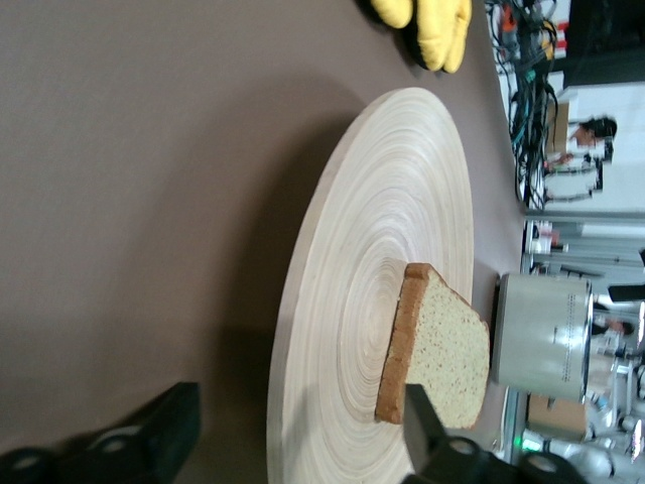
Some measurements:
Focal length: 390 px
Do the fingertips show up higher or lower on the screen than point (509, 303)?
Lower
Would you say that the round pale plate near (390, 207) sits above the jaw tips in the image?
Yes
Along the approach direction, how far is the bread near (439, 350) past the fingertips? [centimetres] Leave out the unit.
13.1
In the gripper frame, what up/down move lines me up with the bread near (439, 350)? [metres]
0.029 down
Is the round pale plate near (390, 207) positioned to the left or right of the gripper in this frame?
right
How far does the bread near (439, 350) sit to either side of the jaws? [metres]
0.097 to the right
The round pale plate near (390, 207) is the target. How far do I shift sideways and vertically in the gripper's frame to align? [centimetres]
5.1 to the right, then 7.9 up
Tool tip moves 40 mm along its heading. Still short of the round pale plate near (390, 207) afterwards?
Yes
